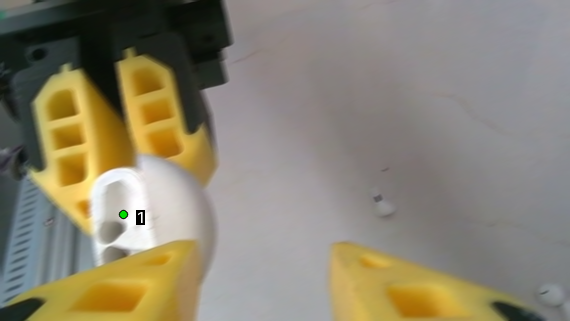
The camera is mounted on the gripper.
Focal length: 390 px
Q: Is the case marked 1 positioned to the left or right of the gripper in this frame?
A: Left
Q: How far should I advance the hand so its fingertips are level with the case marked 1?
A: About 2.6 cm
